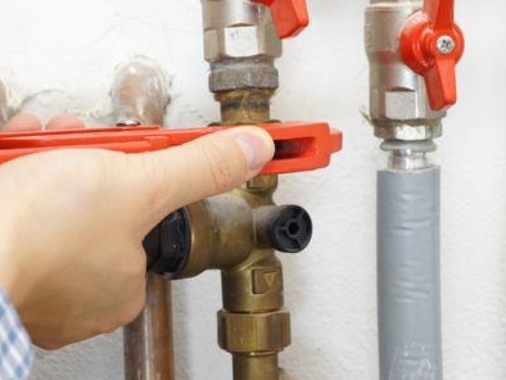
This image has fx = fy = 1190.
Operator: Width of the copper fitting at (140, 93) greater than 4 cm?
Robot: No
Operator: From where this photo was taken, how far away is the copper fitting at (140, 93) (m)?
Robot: 0.611 m
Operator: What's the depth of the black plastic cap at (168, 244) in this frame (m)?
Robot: 0.523 m
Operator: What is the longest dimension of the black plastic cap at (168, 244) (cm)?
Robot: 3.1 cm
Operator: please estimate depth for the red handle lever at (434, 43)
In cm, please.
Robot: 55.2 cm
